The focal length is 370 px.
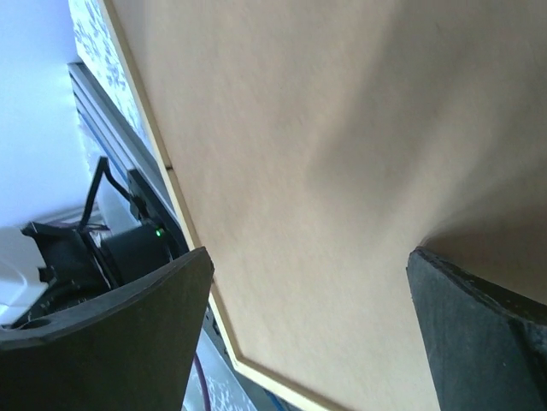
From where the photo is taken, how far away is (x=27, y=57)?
51.4cm

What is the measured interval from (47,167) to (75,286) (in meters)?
0.384

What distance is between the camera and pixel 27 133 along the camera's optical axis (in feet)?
1.902

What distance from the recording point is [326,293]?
0.207 m

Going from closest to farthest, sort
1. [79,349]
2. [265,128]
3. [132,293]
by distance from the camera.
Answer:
[79,349] < [132,293] < [265,128]

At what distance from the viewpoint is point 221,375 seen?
1.503 ft

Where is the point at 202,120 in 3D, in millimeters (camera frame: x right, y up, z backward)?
(-47, 58, -257)

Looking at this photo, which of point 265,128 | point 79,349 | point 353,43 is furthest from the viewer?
point 265,128

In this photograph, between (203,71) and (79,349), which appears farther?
(203,71)

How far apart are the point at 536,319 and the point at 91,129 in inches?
23.58

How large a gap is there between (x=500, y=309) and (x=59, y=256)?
345mm

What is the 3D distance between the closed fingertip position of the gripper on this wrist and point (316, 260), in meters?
0.056

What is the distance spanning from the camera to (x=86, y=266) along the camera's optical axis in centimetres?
34.6

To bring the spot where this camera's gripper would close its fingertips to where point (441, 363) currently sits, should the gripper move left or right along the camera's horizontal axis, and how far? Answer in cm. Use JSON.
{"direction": "right", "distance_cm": 3.7}

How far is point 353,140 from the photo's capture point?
153mm

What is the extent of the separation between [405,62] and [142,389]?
0.410 ft

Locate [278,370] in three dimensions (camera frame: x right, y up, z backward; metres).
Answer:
(0.004, -0.135, -0.302)

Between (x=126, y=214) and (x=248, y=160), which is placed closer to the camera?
(x=248, y=160)

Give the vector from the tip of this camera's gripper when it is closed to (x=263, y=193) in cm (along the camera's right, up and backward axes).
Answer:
(-2.0, 2.7, -7.5)

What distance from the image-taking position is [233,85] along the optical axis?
0.212 meters

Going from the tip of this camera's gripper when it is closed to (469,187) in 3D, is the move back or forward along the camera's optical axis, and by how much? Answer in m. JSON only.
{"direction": "back", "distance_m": 0.030}

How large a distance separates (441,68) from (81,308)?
122 mm

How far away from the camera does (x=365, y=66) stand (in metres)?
0.136

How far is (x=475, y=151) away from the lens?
0.113m

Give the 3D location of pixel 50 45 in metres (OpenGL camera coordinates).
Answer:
(-0.293, 0.211, -0.520)

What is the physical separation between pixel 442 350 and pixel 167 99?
259mm

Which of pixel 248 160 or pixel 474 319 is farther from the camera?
pixel 248 160
